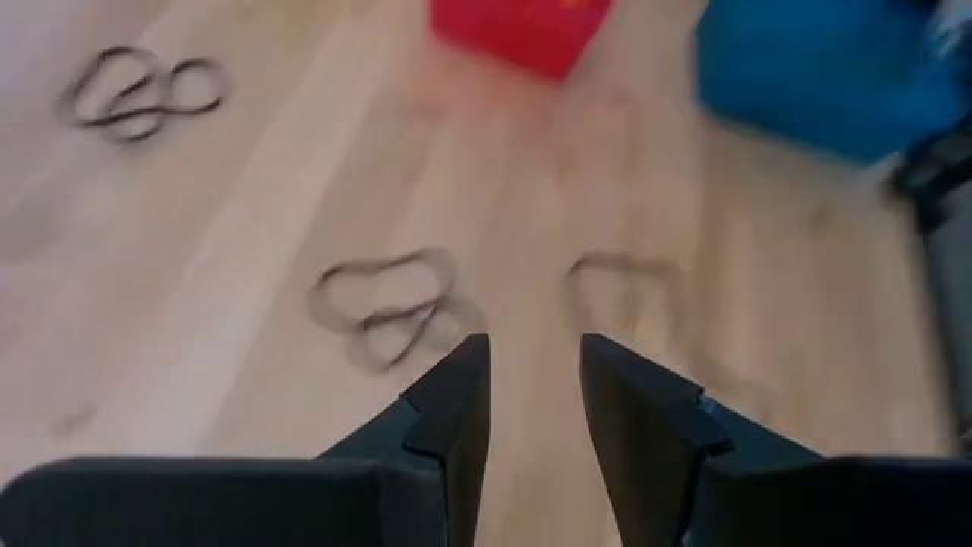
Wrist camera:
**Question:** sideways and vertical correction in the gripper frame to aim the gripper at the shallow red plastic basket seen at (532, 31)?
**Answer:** Right: 17 mm, then up: 99 mm.

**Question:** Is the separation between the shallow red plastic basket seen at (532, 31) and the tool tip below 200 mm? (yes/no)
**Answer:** No.

